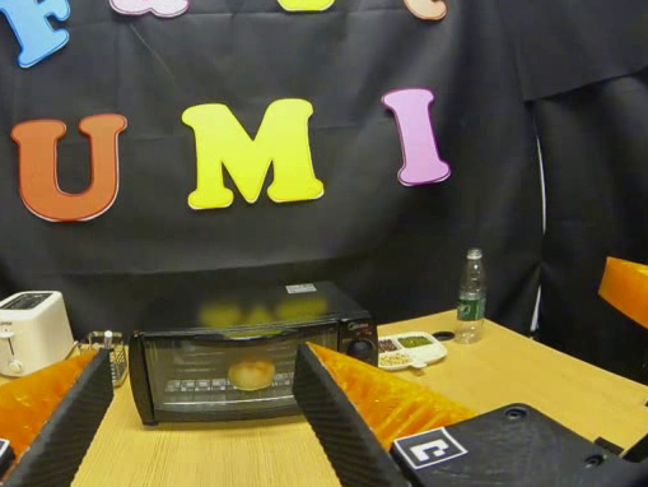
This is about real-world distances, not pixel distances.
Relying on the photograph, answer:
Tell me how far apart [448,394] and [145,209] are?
0.77 m

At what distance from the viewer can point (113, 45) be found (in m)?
0.81

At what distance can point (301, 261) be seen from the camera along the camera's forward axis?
38.51 inches

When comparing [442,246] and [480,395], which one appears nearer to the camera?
[480,395]

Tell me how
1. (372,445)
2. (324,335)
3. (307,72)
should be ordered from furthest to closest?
(307,72) > (324,335) > (372,445)

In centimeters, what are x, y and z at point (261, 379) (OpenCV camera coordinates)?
(-7.3, 21.1, 52.5)

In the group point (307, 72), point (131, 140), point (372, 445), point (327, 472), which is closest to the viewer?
point (372, 445)

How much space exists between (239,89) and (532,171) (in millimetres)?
875

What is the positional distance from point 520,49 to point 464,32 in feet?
0.66

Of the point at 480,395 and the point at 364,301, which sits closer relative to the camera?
the point at 480,395

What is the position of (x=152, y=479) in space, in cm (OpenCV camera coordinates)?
(-17.4, 34.2, 39.0)

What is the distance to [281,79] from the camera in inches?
37.94

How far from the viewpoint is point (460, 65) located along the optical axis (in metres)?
1.02

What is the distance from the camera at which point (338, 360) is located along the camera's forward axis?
0.478 feet

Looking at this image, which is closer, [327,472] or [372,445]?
[372,445]

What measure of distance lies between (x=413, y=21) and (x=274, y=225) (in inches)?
30.68

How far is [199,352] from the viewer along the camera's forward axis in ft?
1.60

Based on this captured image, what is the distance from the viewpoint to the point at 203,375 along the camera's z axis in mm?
498

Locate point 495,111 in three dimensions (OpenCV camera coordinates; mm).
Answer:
(515, -387, 1041)

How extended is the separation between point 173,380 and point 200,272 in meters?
0.46

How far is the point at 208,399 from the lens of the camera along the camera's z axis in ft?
1.68

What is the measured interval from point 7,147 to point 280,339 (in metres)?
0.84

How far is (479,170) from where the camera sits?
106.6 cm
